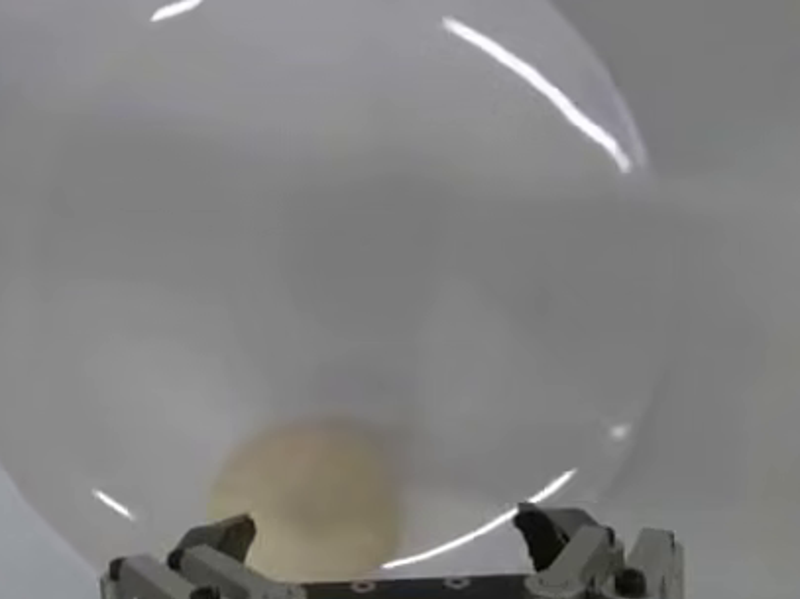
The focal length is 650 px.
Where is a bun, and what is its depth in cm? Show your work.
Location: (307, 491)
Opposite edges: (209, 501), (400, 501)
Size in pixels = 400 - 209 = 191 px
True size: about 8.8 cm
Distance = focal length * true size / size in pixels = 650 * 8.8 / 191 = 29.9 cm
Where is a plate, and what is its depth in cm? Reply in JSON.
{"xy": [309, 238], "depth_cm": 30.2}
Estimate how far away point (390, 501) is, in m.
0.304
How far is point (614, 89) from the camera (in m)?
0.302
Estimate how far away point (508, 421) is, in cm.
31.0
